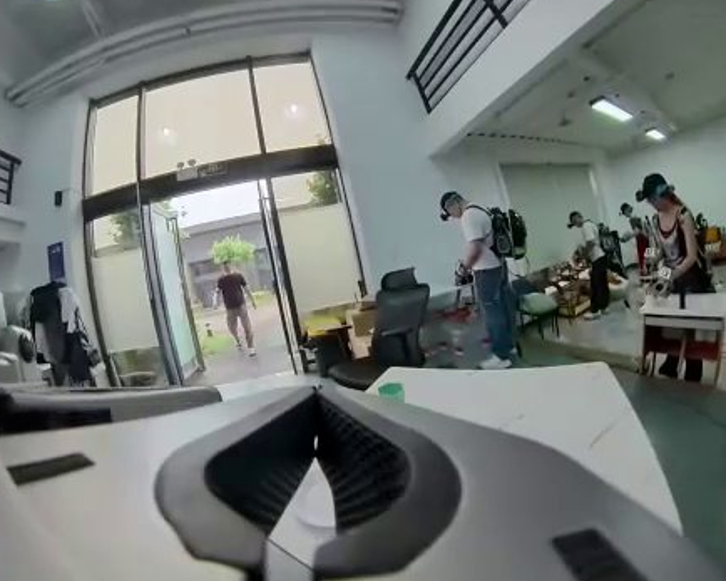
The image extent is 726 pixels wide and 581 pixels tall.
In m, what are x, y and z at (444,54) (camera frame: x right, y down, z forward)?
(1.072, -2.704, 2.204)

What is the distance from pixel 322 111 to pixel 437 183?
1848 millimetres

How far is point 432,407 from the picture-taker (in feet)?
2.12

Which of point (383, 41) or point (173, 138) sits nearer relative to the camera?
point (173, 138)

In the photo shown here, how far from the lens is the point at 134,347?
92.19 inches

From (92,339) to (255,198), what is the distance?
274.4cm

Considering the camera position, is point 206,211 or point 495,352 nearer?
point 495,352

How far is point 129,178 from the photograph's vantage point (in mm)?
2169

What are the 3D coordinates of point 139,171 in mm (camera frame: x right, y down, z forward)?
(-2762, -1448, 2177)

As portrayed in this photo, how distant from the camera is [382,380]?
0.86 metres

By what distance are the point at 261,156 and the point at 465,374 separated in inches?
121.20

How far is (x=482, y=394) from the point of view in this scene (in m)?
0.65

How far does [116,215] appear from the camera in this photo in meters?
2.15

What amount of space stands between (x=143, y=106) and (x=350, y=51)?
311.5 cm

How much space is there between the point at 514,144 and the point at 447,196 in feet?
7.99

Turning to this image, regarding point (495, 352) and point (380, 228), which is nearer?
point (495, 352)

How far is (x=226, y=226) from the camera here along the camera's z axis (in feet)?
9.37

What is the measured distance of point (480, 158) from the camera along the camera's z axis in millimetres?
3255

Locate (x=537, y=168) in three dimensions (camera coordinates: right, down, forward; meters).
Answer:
(3.137, -2.022, 3.753)

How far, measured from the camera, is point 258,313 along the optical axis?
3065 millimetres

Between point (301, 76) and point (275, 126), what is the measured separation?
0.98 m
